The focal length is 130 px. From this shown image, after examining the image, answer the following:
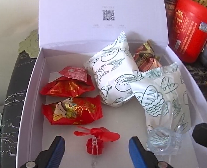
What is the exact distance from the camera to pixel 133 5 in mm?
201

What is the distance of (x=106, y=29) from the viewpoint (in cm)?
20.3

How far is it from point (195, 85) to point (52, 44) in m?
0.22

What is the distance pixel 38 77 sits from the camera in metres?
0.17

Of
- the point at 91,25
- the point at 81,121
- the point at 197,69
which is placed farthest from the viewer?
the point at 197,69

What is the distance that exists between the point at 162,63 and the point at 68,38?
0.18 m

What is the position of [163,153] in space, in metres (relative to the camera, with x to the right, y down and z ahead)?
(0.073, 0.080, 0.134)

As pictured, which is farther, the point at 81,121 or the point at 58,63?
the point at 58,63

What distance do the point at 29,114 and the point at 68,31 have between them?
0.14 m

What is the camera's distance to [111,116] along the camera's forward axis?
181 mm

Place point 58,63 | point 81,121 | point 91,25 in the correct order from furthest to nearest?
point 58,63 > point 91,25 > point 81,121

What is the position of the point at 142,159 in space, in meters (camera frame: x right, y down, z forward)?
(0.027, 0.049, 0.076)

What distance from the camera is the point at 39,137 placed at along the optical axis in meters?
0.14

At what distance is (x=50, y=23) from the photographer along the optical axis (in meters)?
0.19

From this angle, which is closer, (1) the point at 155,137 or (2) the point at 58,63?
(1) the point at 155,137

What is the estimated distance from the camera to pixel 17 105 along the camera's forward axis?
18.7 cm

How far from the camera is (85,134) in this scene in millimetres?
156

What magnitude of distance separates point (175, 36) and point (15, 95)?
1.169ft

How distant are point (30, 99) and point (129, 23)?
0.19 m

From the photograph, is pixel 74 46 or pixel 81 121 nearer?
pixel 81 121

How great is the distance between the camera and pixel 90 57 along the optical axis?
225 mm

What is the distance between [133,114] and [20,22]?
409 millimetres

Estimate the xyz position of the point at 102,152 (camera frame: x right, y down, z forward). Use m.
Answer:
(-0.001, 0.082, 0.147)
